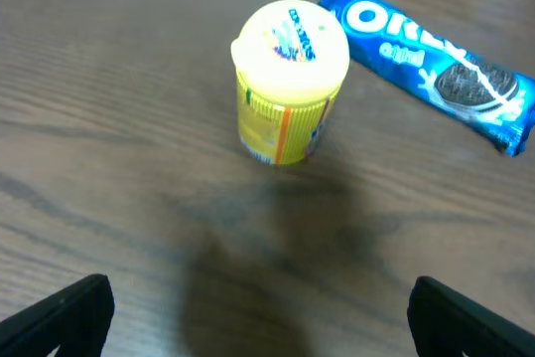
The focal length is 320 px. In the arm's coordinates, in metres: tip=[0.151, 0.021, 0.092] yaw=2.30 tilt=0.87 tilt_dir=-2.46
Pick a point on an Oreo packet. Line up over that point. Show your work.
Oreo packet: pixel (497, 99)
Going straight down, the gripper lands at: (248, 305)
Gap right in the image ≈ 0.163 m
Gap up in the image ≈ 0.125 m
Image right, in the arm's axes = (cos(yaw), sin(yaw)) = (cos(2.30), sin(2.30)) = (-0.666, 0.746)
Image up, in the arm's axes = (-sin(yaw), cos(yaw)) = (-0.746, -0.666)
Move = gap right × image right + gap up × image up = 0.163 × (-0.666, 0.746) + 0.125 × (-0.746, -0.666) = (-0.202, 0.038) m
New position = tip + move = (0.151, 0.021) + (-0.202, 0.038) = (-0.051, 0.059) m
Length of the move = √((-0.202)² + 0.038²) = 0.206 m
Lined up before the move (within 0.02 m)? 0.206 ≥ 0.02, so no
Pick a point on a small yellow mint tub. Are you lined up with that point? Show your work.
Small yellow mint tub: pixel (290, 47)
Going straight down, the gripper lands at: (248, 305)
Gap right in the image ≈ 0.016 m
Gap up in the image ≈ 0.106 m
Image right, in the arm's axes = (cos(yaw), sin(yaw)) = (cos(2.30), sin(2.30)) = (-0.666, 0.746)
Image up, in the arm's axes = (-sin(yaw), cos(yaw)) = (-0.746, -0.666)
Move = gap right × image right + gap up × image up = 0.016 × (-0.666, 0.746) + 0.106 × (-0.746, -0.666) = (-0.090, -0.059) m
New position = tip + move = (0.151, 0.021) + (-0.090, -0.059) = (0.061, -0.038) m
Length of the move = √((-0.090)² + (-0.059)²) = 0.108 m
Lined up (within 0.02 m)? 0.108 ≥ 0.02, so no
